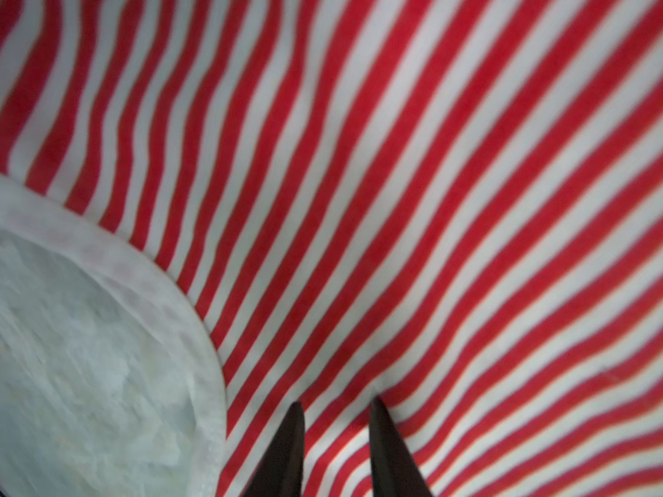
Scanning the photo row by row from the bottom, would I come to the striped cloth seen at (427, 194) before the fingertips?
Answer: Nope.
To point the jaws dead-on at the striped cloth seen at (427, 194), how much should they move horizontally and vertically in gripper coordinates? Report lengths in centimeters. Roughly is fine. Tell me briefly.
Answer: Move 2 centimetres right and 7 centimetres up.
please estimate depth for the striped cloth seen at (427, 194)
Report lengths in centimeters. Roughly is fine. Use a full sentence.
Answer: The z-distance from the camera to the striped cloth seen at (427, 194) is 7 centimetres.
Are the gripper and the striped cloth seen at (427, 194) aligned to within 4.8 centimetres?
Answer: nope
